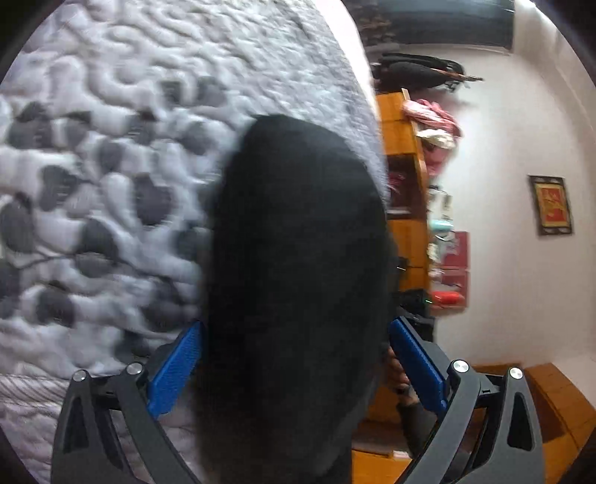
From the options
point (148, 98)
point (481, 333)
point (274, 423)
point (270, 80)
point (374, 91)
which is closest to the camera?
point (148, 98)

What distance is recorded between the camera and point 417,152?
1.704 metres

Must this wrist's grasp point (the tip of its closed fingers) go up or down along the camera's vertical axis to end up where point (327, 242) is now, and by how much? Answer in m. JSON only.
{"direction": "up", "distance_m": 0.040}

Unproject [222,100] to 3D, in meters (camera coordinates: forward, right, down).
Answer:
(0.115, -0.047, -0.096)

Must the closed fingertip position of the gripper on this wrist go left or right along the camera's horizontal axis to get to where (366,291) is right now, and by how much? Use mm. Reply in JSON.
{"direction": "right", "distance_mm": 37}

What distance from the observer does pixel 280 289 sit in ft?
0.314

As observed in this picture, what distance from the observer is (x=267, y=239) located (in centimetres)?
9.6

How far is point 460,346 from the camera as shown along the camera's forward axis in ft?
5.932

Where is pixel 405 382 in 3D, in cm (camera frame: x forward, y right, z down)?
(36.2, 21.2, 25.5)

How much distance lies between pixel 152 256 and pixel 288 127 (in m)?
0.094

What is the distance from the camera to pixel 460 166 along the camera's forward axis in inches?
73.77

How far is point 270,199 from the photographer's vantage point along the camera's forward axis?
0.097 metres

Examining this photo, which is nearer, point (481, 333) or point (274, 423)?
point (274, 423)

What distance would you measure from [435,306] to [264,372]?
2.208 metres

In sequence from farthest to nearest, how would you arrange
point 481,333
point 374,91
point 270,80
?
1. point 374,91
2. point 481,333
3. point 270,80

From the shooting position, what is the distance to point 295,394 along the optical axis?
0.322 ft

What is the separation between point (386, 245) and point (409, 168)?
2156 mm

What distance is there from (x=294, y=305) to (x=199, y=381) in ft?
0.240

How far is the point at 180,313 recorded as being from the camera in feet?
0.338

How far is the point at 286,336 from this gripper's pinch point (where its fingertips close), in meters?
0.034

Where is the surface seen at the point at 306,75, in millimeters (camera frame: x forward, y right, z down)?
(213, 11, -213)

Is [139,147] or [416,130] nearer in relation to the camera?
[139,147]

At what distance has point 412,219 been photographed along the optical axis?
1.776m

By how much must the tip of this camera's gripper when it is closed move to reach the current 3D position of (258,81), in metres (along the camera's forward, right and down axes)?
(0.012, -0.031, -0.171)

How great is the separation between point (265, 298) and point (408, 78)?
8.807ft

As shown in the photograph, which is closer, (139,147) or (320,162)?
(139,147)

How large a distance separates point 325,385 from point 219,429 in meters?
0.071
